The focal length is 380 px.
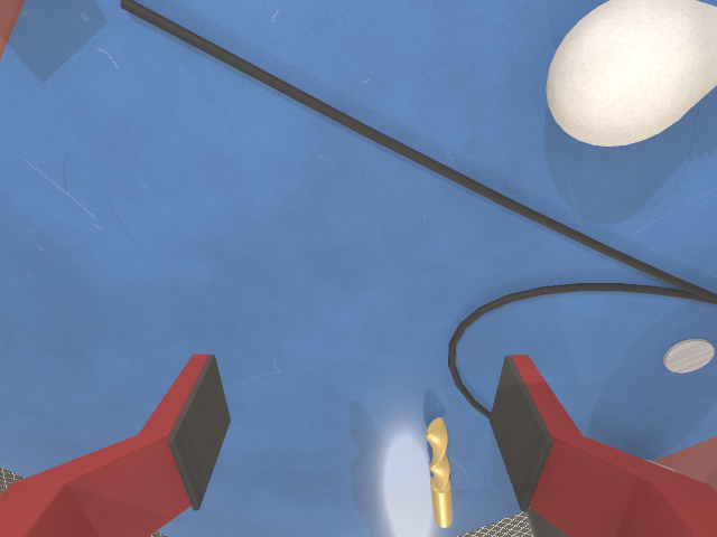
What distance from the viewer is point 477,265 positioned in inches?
6.06

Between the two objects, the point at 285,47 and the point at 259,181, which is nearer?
the point at 285,47

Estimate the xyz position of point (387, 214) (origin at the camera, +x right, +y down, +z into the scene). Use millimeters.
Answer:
(11, -20, 143)

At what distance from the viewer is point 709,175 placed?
13.2cm

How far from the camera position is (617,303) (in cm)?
16.1

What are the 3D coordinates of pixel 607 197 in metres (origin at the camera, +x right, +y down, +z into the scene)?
(0.090, -0.026, 0.137)

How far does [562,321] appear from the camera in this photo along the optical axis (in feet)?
0.55

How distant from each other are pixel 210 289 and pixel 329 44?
0.11m

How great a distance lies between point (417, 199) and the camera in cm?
14.0

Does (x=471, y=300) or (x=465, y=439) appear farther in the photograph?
(x=465, y=439)

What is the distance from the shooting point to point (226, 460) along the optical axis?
23.2 centimetres

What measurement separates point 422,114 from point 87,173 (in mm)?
121

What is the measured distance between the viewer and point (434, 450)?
0.21 metres

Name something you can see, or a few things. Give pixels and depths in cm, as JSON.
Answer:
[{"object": "bulb", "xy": [633, 69], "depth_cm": 8.6}, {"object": "coin", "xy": [688, 356], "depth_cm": 17.3}]

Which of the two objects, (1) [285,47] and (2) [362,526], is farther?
(2) [362,526]

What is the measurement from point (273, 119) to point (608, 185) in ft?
0.39

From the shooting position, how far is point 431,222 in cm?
14.4

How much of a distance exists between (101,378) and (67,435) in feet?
0.20
